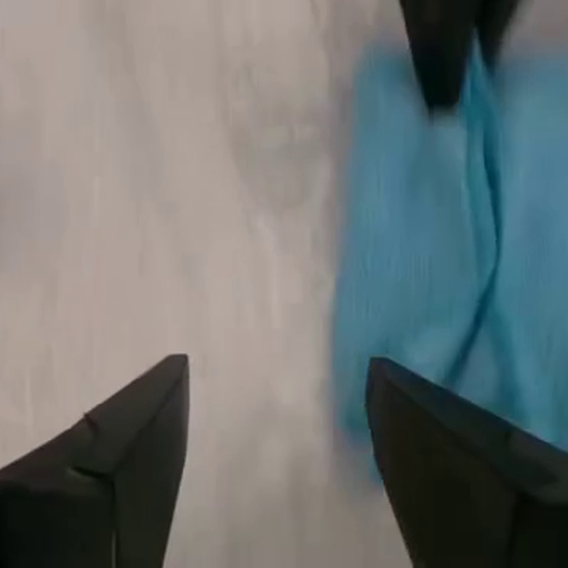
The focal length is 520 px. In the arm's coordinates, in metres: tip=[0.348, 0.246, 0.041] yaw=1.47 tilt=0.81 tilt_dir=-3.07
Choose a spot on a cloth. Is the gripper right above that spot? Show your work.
Cloth: pixel (538, 275)
Spot straight below the gripper: (297, 417)
Error right in the picture ~ 0.078 m
Error up in the picture ~ 0.042 m
Picture right, in the arm's axes = (cos(yaw), sin(yaw)) = (cos(1.47), sin(1.47)) = (0.101, 0.995)
Picture up, in the arm's axes = (-sin(yaw), cos(yaw)) = (-0.995, 0.101)
Move = error right * picture right + error up * picture up = 0.078 * (0.101, 0.995) + 0.042 * (-0.995, 0.101) = (-0.034, 0.082) m
Target = tip + move = (0.348, 0.246) + (-0.034, 0.082) = (0.314, 0.328) m
Distance to move = sqrt((-0.034)**2 + 0.082**2) = 0.089 m
Lined up (within 0.02 m)? 0.089 >= 0.02, so no
